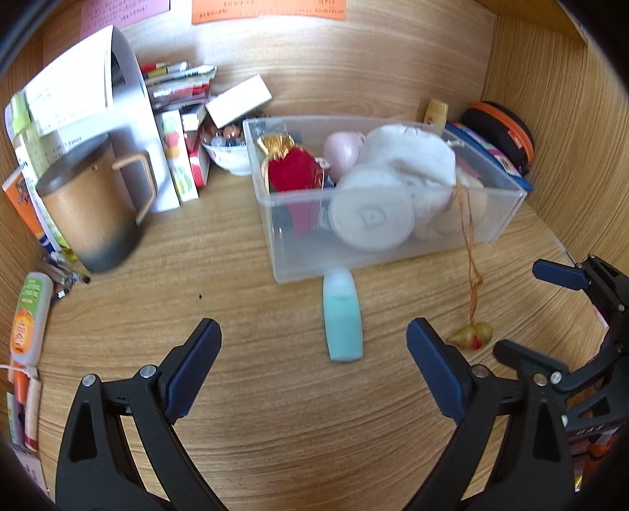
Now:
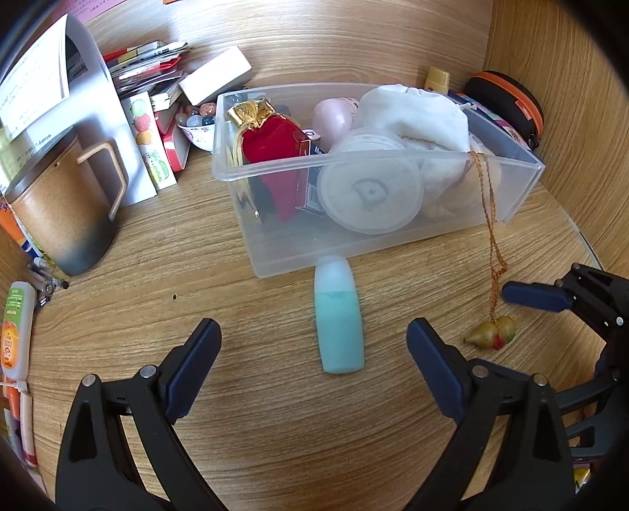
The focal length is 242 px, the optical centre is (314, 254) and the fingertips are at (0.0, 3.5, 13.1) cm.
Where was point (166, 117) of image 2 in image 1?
[192, 135]
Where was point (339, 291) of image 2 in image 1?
[343, 296]
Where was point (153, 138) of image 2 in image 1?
[180, 154]
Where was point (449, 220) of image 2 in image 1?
[437, 241]
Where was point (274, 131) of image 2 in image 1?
[294, 162]
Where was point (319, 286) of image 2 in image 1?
[327, 291]
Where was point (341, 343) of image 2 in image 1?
[345, 338]
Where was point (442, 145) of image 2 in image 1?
[432, 178]
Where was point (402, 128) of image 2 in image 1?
[400, 164]
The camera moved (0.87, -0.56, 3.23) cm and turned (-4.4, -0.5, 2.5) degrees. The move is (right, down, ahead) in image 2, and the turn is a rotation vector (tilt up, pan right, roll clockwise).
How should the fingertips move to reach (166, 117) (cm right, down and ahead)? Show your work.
In image 1: (192, 135)
Lens distortion: too large to triangulate
Estimated depth ≈ 17.4 cm
Right of the camera ≈ -14.3 cm
Down from the camera ≈ -13.3 cm
From the fingertips = (right, down, depth) - fingertips = (-14.3, -13.3, 17.4) - (0.0, 3.5, 13.1) = (-14.3, -16.8, 4.3) cm
Between the fingers? no
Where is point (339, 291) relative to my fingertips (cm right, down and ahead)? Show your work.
In image 1: (343, 296)
Lens distortion: small
Corrected for the turn = (343, 296) rotated by (4.4, 0.5, -2.5) degrees = (346, 276)
Parallax in y = 276 - 291 = -15 px
Pixels from centre = 276 - 254 = 22 px
Depth = (focal length × move down - pixels from centre × move ahead) / parallax = (242 × (-0.56) - 22 × 3.23) / (-15) = (-135.52 - 71.06) / (-15) = -206.58 / (-15) = 13.8 cm
Right of the camera = (x - centre x) × depth / focal length = (339 - 314) × 13.8 / 242 = 1.4 cm
Down from the camera = (y - centre y) × depth / focal length = (291 - 254) × 13.8 / 242 = 2.1 cm
From the fingertips = (right, down, depth) - fingertips = (1.4, 2.1, 13.8) - (0.0, 3.5, 13.1) = (1.4, -1.4, 0.7) cm
Between the fingers? maybe
